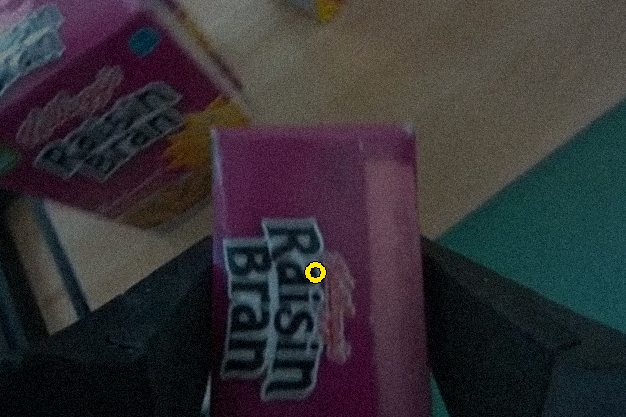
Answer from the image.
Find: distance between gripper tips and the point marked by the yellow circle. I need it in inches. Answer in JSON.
{"value_in": 1.1}
